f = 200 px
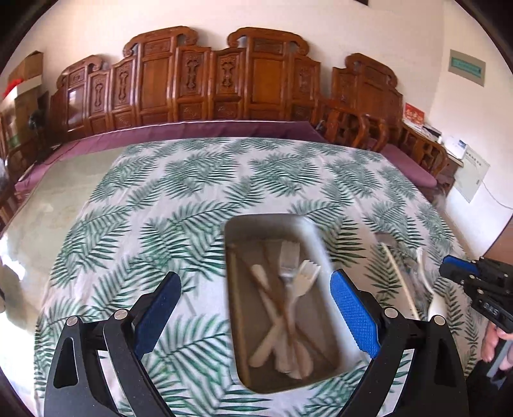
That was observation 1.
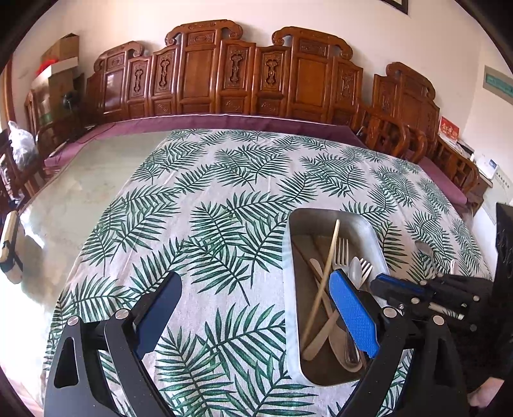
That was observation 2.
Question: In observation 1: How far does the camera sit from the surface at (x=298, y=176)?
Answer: 44.0 cm.

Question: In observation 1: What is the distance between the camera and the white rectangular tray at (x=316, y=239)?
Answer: 24.5 cm.

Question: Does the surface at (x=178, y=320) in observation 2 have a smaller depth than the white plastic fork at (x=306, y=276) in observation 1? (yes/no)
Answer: Yes.

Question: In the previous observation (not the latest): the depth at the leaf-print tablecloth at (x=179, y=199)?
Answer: 34.8 cm.

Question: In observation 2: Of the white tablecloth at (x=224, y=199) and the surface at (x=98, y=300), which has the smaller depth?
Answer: The surface at (x=98, y=300).

